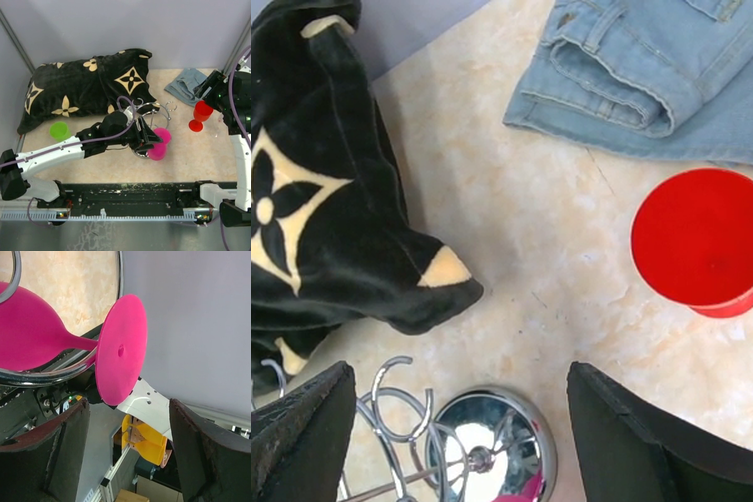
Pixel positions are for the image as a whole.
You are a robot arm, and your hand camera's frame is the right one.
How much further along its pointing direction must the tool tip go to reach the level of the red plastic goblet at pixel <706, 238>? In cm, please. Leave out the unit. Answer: 14.0
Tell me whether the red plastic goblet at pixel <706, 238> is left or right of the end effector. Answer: right
